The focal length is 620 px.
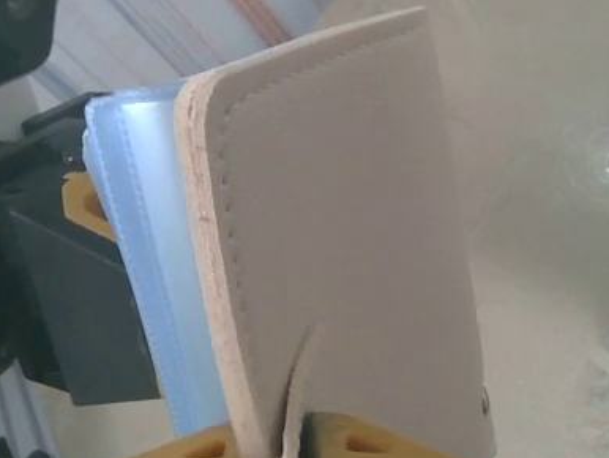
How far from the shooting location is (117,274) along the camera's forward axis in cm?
13.3

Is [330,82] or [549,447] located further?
[549,447]

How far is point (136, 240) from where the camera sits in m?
0.097

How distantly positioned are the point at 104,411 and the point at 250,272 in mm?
517

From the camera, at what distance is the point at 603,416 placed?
0.313 m

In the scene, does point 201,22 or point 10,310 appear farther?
point 201,22

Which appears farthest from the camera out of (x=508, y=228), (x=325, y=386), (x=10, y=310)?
(x=508, y=228)

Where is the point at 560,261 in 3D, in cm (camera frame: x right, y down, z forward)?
(15.2, 1.9, 37.4)

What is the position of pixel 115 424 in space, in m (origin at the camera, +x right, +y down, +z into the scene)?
(-0.161, 0.166, 0.527)

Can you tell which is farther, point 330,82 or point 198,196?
point 330,82

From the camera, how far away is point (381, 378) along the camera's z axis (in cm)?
11.7

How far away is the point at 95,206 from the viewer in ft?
0.485

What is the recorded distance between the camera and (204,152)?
73 millimetres

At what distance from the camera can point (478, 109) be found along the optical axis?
1.601 feet

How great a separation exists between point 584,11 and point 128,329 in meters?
0.467

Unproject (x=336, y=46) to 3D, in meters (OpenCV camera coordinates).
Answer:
(0.005, -0.031, 0.105)

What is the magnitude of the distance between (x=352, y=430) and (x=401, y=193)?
55 millimetres

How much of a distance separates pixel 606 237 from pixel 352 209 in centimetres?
30.8

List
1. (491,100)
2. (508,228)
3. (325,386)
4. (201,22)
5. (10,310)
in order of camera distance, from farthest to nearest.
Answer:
(201,22), (491,100), (508,228), (10,310), (325,386)

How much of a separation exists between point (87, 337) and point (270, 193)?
3.28 inches

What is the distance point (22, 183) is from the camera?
0.152 metres

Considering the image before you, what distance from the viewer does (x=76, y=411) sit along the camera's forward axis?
22.46 inches

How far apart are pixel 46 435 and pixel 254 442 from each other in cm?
57.9
